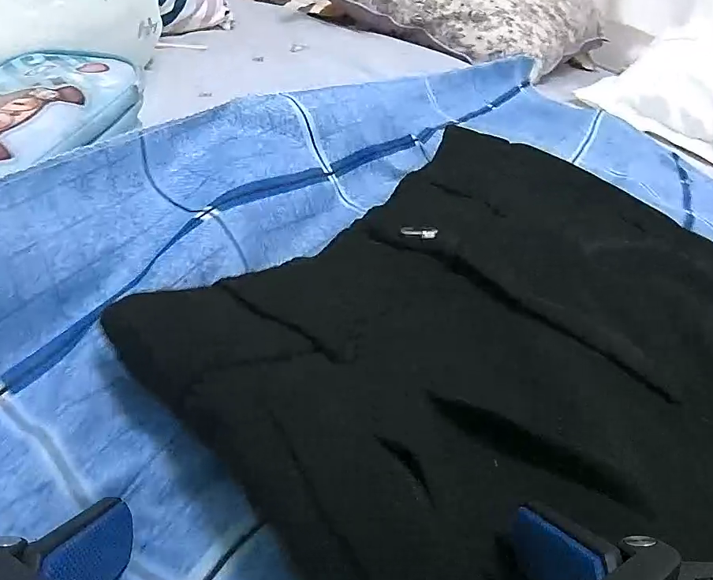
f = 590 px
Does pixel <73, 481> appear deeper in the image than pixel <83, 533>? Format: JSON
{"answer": true}
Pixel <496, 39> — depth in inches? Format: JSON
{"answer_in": 31.9}
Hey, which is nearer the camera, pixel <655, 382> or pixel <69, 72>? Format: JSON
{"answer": "pixel <655, 382>"}
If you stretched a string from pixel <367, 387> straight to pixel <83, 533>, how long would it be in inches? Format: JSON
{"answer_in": 3.8}
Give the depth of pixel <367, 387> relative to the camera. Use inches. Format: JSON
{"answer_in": 6.9}
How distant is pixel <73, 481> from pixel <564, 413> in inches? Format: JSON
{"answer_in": 5.9}
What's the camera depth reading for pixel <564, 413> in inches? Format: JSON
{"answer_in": 7.0}
